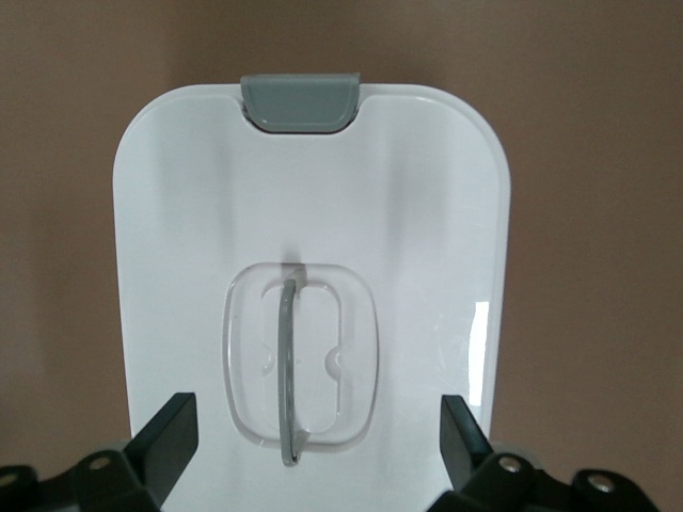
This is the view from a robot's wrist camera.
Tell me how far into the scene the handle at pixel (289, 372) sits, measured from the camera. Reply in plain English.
The handle at pixel (289, 372) lies at roughly 0.256 m from the camera.

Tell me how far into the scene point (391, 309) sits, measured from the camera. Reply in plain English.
Point (391, 309) lies at roughly 0.245 m from the camera.

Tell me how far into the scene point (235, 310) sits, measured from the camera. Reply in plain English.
Point (235, 310) lies at roughly 0.253 m from the camera.

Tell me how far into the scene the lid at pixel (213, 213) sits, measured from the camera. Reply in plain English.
The lid at pixel (213, 213) lies at roughly 0.240 m from the camera.

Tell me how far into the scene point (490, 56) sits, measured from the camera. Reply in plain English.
Point (490, 56) lies at roughly 0.350 m from the camera.

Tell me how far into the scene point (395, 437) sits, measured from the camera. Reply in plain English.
Point (395, 437) lies at roughly 0.261 m from the camera.

